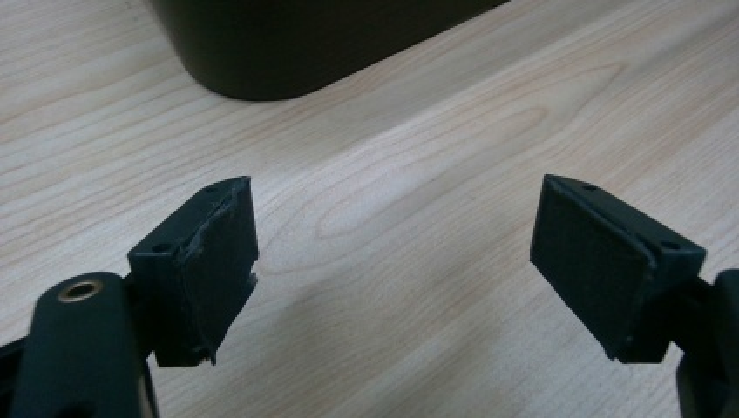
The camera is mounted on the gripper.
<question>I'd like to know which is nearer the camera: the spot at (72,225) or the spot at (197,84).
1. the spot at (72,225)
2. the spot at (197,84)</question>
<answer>1</answer>
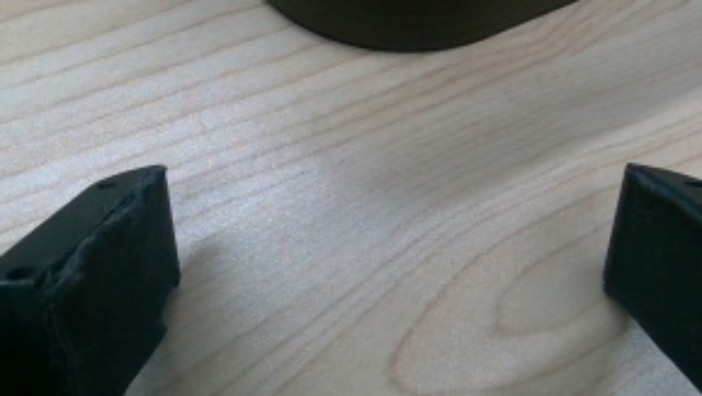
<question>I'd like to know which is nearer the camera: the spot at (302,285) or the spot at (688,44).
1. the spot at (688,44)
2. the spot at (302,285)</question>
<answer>2</answer>
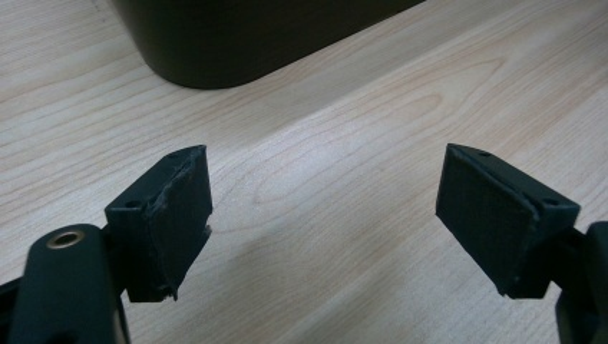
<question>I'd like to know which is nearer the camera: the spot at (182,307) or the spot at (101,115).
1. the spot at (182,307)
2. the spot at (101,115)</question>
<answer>1</answer>
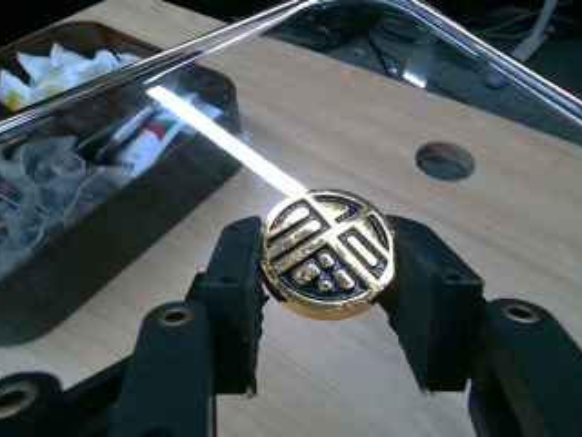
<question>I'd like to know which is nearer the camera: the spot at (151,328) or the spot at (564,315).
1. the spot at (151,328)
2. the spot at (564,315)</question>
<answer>1</answer>
